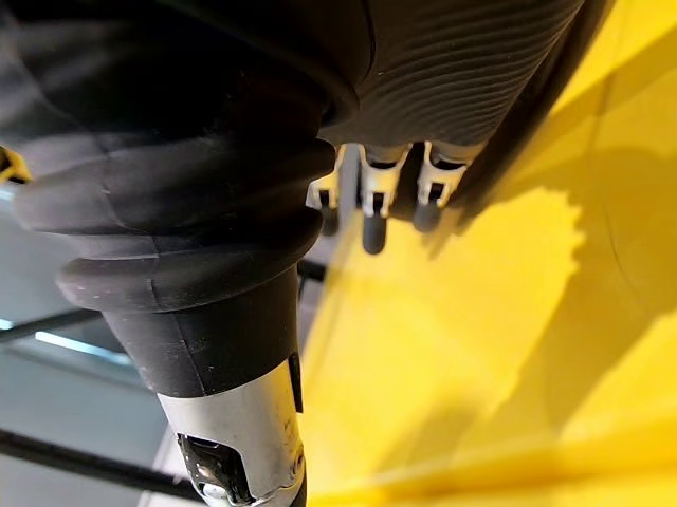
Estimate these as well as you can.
- is the spot at (176,383) behind the spot at (172,189) depth-wise
Format: JSON
- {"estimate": true}
- is the spot at (413,126) behind the spot at (103,312) depth-wise
Format: JSON
- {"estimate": true}
- is the spot at (625,172) behind the spot at (311,158) depth-wise
Format: JSON
- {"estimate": true}
- What's the as-the-crow-flies distance from the spot at (311,158) to the spot at (413,126)? Answer in cm. Format: JSON
- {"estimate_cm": 4}
- How much is the distance from the spot at (103,312) to the spot at (172,189)? Answer in cm. Format: JSON
- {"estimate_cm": 4}
- The spot at (329,202) and the spot at (625,172): distance? Answer in cm. Format: JSON
- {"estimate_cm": 10}
- How far back from the lens is the spot at (329,202)? Answer in cm. Format: JSON
- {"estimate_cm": 15}
